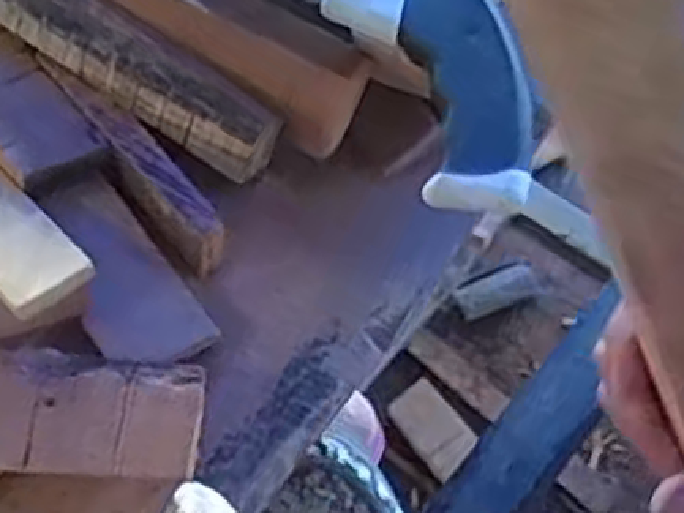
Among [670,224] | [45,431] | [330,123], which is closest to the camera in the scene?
[670,224]

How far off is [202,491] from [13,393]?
0.519 feet

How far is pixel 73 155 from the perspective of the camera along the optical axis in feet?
1.701

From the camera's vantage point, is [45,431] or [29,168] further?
[29,168]

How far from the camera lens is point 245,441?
479 mm

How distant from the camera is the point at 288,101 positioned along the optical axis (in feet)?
1.667

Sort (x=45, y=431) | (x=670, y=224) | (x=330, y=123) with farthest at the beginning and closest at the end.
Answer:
(x=330, y=123), (x=45, y=431), (x=670, y=224)

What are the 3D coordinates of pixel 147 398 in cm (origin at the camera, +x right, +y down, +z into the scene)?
(-8.8, 6.4, 45.8)

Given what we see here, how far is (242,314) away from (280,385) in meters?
0.042

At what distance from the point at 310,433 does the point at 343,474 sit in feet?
0.651

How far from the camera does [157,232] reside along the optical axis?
0.525 m

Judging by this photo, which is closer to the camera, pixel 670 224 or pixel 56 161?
pixel 670 224

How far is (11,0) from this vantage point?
21.26 inches

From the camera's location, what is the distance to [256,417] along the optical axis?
485 millimetres

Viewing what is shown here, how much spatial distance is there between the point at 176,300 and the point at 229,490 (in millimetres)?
97

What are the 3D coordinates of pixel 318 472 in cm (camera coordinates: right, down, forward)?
(-1.5, 13.7, 65.1)

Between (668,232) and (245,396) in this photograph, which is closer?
(668,232)

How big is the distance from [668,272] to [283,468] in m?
0.290

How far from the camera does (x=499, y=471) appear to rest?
18.95 inches

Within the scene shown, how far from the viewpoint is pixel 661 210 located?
0.201 meters

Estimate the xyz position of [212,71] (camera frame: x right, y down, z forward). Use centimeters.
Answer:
(-6.6, -9.4, 51.1)

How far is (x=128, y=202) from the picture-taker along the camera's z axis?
1.740 ft
